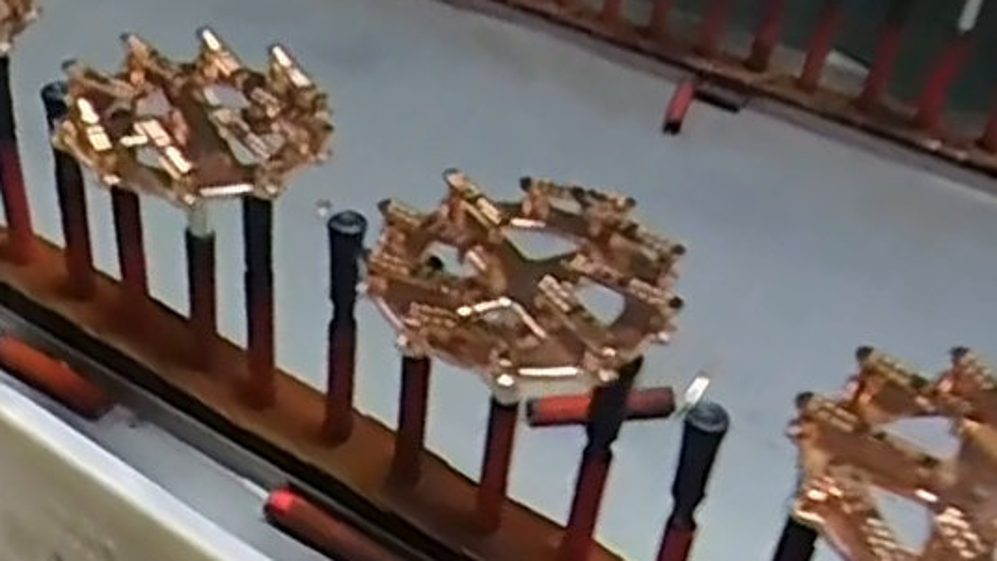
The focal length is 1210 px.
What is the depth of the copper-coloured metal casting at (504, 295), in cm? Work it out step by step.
Endpoints: (363, 277), (678, 277)
Physical size ≈ 13.6 cm
Apparent size = 678 − 363 = 315 px
Distance from the camera = focal length × physical size ÷ apparent size = 1210 × 13.6 ÷ 315 = 52.2 cm
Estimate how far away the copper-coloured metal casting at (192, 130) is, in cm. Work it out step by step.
Endpoints: (64, 90), (330, 149)
Physical size ≈ 13.4 cm
Apparent size = √((330 − 64)² + (149 − 90)²) = 272 px
Distance from the camera = focal length × physical size ÷ apparent size = 1210 × 13.4 ÷ 272 = 59.6 cm
